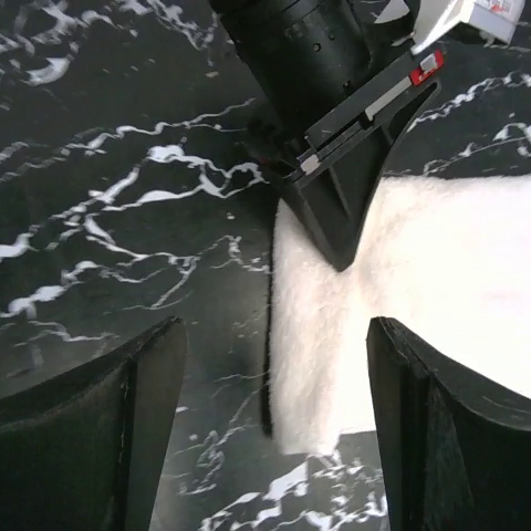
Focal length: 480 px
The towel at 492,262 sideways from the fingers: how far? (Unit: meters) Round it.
0.14 m to the right.
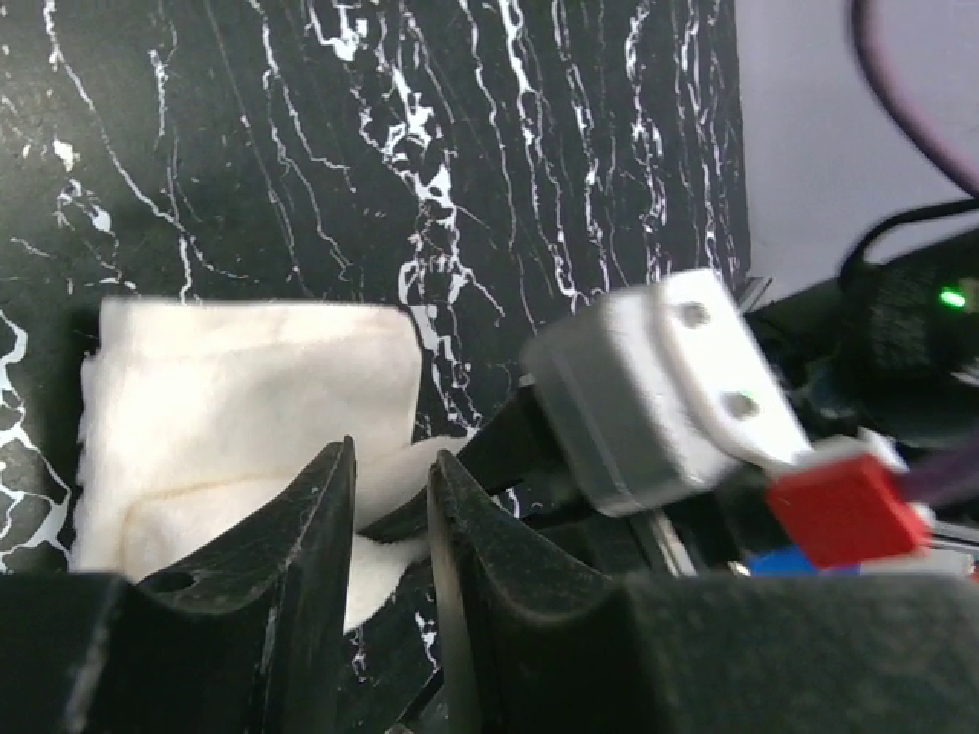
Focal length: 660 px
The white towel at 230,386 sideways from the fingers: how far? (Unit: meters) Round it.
0.06 m to the left.
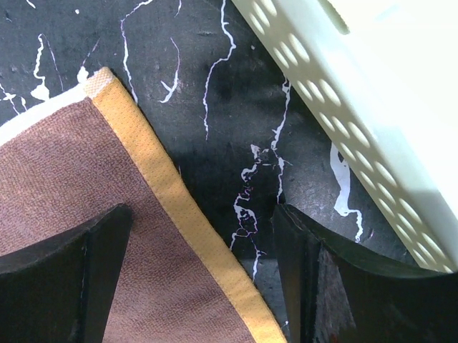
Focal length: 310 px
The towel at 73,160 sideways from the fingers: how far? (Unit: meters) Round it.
0.06 m to the left.
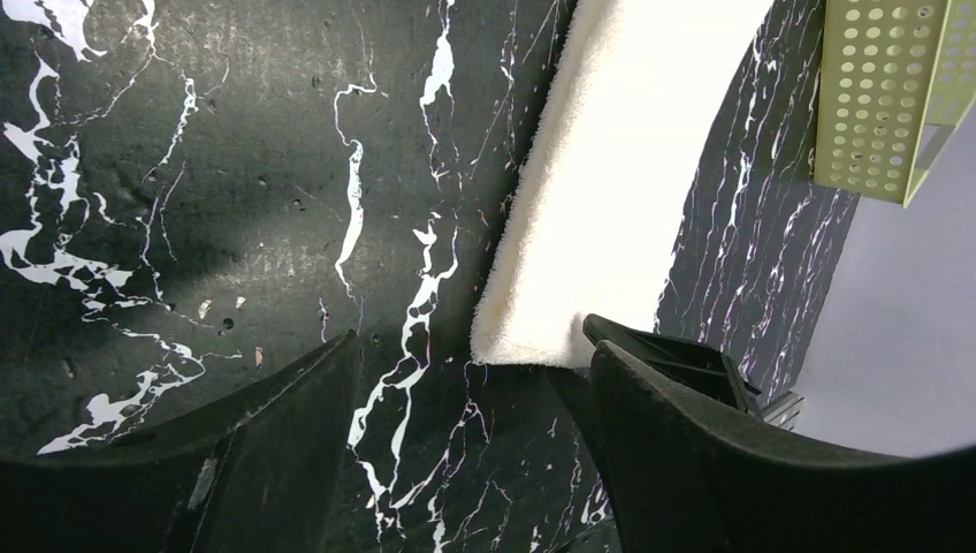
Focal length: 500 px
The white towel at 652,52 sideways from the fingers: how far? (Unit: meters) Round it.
0.09 m to the right.
